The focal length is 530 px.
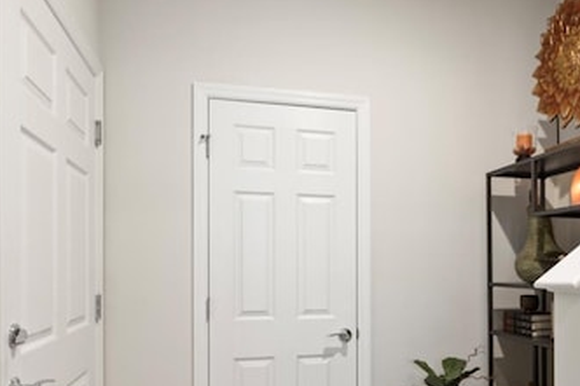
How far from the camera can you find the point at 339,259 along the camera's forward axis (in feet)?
8.61

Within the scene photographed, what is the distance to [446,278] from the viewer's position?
8.93 feet

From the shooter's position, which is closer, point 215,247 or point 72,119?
point 72,119

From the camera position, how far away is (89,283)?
2.21 metres

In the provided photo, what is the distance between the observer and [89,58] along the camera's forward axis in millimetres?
2273

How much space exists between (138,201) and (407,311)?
142cm

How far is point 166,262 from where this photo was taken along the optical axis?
2.48 meters

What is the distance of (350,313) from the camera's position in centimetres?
260

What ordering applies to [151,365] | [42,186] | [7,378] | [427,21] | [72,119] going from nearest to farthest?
[7,378]
[42,186]
[72,119]
[151,365]
[427,21]

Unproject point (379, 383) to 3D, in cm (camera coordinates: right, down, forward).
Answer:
(46, 97, 258)

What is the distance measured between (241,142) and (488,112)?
1.35 meters

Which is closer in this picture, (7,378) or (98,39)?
(7,378)

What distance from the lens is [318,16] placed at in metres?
2.76

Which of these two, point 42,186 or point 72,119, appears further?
point 72,119

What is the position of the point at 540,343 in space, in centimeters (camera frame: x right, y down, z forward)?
(112, 67, 221)

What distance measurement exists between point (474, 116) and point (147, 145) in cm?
169

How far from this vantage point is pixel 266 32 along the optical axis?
2.70 meters

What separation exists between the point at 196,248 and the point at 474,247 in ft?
4.74

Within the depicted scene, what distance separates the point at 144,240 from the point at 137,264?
0.11 meters

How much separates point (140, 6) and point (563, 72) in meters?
1.99

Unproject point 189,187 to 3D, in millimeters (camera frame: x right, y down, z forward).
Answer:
(-454, -14, 2542)

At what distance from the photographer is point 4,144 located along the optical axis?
139 cm

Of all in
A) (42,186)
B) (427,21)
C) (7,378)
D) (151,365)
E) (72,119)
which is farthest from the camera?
(427,21)
